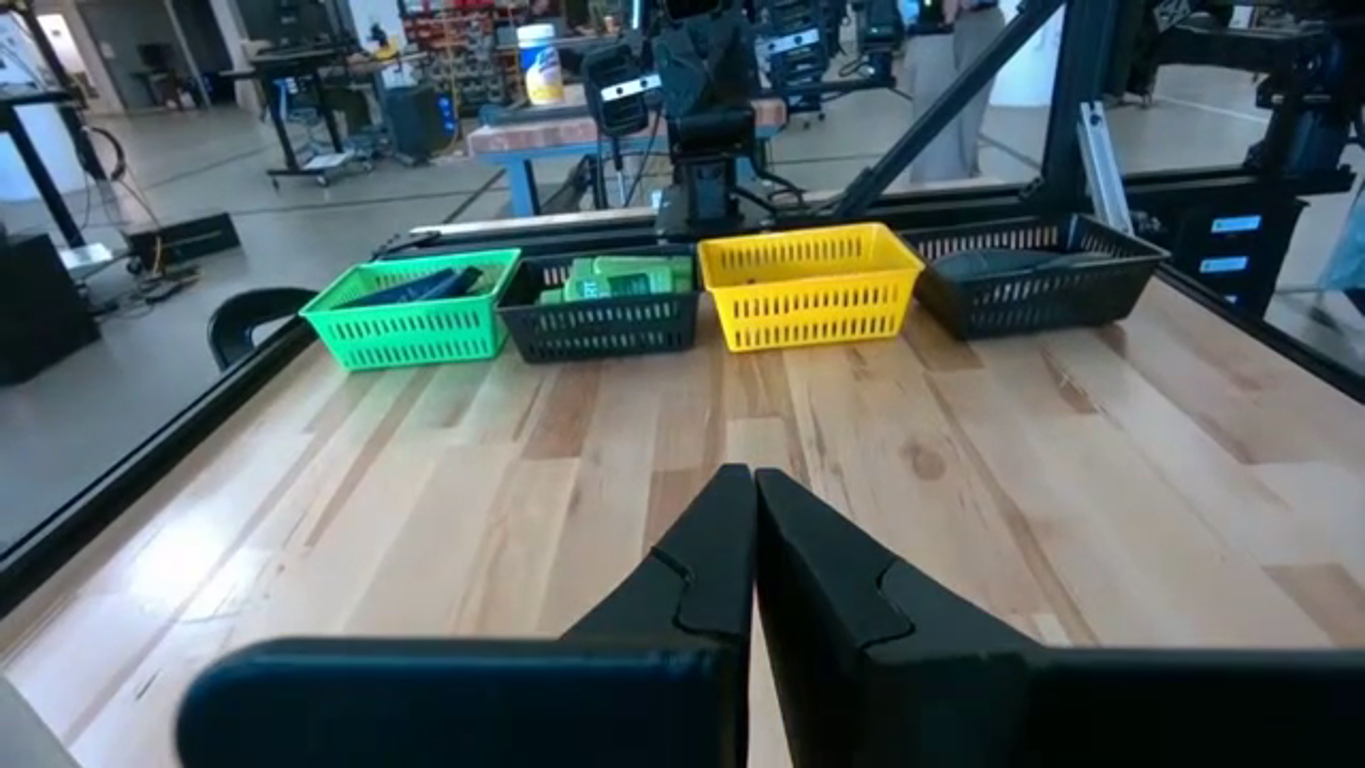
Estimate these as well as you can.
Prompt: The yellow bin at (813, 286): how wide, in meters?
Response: Something like 0.141 meters.

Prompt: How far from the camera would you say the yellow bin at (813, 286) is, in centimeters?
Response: The yellow bin at (813, 286) sits about 48.2 centimeters away.

